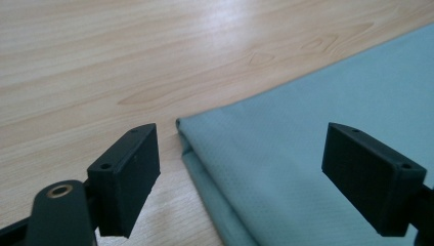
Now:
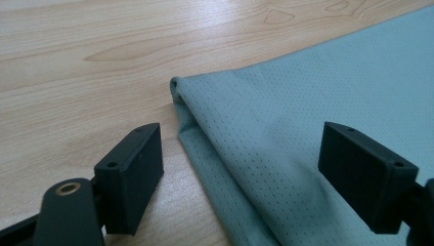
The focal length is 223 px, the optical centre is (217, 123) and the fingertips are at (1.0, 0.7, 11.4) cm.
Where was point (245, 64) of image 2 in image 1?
[231, 101]
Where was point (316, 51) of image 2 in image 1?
[289, 87]
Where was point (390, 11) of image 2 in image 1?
[359, 45]
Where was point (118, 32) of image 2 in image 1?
[139, 81]
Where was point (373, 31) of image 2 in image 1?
[340, 65]
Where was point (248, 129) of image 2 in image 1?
[229, 154]
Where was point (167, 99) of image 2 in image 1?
[174, 131]
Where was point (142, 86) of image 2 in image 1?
[157, 121]
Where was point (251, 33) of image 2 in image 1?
[237, 74]
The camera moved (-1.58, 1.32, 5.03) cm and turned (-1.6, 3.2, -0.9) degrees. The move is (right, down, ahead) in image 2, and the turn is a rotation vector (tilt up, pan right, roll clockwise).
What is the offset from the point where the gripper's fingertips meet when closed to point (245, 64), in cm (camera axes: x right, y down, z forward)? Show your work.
Same point in image 1: (231, 101)
Lens distortion: small
Corrected for the turn = (231, 101) rotated by (1.6, -3.2, 0.9) degrees = (219, 95)
Disparity in y = 95 − 64 = 31 px
Pixels from centre = 95 − 123 = -28 px
Depth = (focal length × move down − pixels from centre × move ahead) ÷ disparity = (223 × 1.32 − (-28) × 5.03) ÷ 31 = (294.36 − (-140.84)) ÷ 31 = 435.2 ÷ 31 = 14.0 cm
Right of the camera = (x − centre x) × depth ÷ focal length = (245 − 217) × 14.0 ÷ 223 = 1.8 cm
Down from the camera = (y − centre y) × depth ÷ focal length = (64 − 123) × 14.0 ÷ 223 = -3.7 cm
Offset = (right, down, depth) − fingertips = (1.8, -3.7, 14.0) − (1.0, 0.7, 11.4) = (0.8, -4.4, 2.6) cm
Between the fingers? no
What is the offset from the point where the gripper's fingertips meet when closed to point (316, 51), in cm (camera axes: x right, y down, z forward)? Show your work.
Same point in image 1: (289, 87)
Lens distortion: small
Corrected for the turn = (289, 87) rotated by (1.6, -3.2, 0.9) degrees = (276, 82)
Disparity in x = 276 − 316 = -40 px
Pixels from centre = 276 − 217 = 59 px
Depth = (focal length × move right − pixels from centre × move ahead) ÷ disparity = (223 × (-1.58) − 59 × 5.03) ÷ (-40) = (-352.34 − 296.77) ÷ (-40) = -649.11 ÷ (-40) = 16.2 cm
Right of the camera = (x − centre x) × depth ÷ focal length = (316 − 217) × 16.2 ÷ 223 = 7.2 cm
Down from the camera = (y − centre y) × depth ÷ focal length = (51 − 123) × 16.2 ÷ 223 = -5.2 cm
Offset = (right, down, depth) − fingertips = (7.2, -5.2, 16.2) − (1.0, 0.7, 11.4) = (6.2, -5.9, 4.8) cm
Between the fingers? no
